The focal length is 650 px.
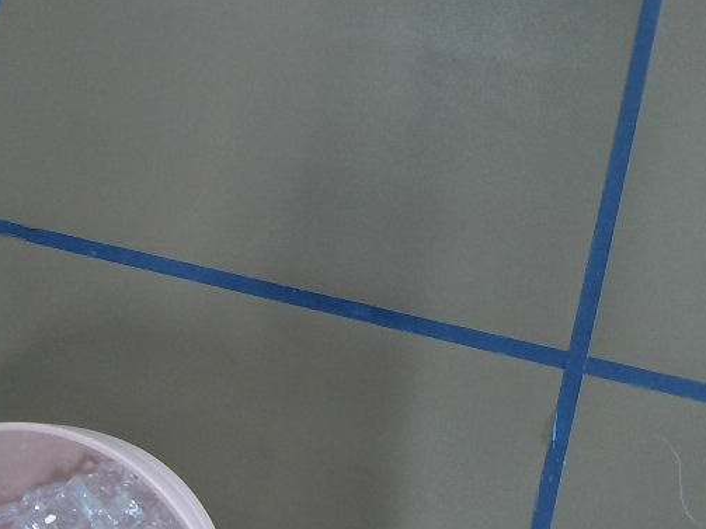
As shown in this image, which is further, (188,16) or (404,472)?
(188,16)

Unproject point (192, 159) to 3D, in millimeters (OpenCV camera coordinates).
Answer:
(-98, -65, 395)

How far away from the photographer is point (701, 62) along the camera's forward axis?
37.5cm

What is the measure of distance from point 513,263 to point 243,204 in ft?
0.53

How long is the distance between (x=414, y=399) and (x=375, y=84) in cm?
18.7

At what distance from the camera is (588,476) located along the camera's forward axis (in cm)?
36.2

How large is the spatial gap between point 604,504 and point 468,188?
18.9 cm

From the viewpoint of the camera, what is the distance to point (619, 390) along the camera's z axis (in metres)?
0.36

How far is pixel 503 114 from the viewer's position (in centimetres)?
38.2

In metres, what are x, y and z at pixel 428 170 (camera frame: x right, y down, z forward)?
(0.044, -0.055, 0.382)

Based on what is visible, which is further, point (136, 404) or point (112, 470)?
point (136, 404)

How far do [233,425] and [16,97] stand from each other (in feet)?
0.83

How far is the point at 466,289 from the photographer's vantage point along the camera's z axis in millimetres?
375

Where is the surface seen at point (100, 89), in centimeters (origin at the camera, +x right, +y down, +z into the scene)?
(-16.0, -11.1, 40.3)

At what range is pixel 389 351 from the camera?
376mm

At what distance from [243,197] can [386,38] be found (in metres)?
0.13

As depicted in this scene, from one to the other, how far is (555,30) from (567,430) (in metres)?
0.23

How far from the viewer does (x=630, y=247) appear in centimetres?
37.0

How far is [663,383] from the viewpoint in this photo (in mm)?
363

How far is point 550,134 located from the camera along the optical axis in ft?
1.24
